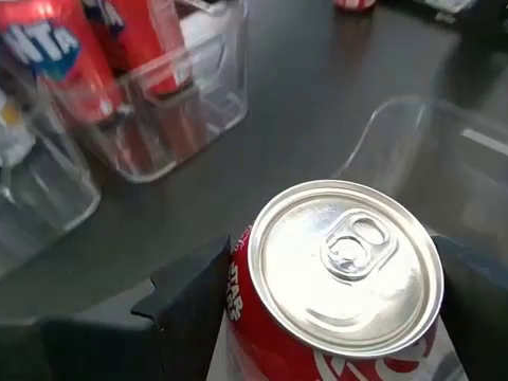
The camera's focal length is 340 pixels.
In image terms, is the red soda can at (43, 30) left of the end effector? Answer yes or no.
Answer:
Yes
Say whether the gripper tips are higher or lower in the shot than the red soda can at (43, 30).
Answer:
Lower
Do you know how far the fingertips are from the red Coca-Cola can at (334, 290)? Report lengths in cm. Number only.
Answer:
2.5
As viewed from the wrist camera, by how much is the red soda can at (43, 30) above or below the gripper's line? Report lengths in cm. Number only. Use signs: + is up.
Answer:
8.6
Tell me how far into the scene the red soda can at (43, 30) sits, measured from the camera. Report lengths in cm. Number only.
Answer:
26.8
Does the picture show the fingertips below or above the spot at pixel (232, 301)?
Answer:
Above
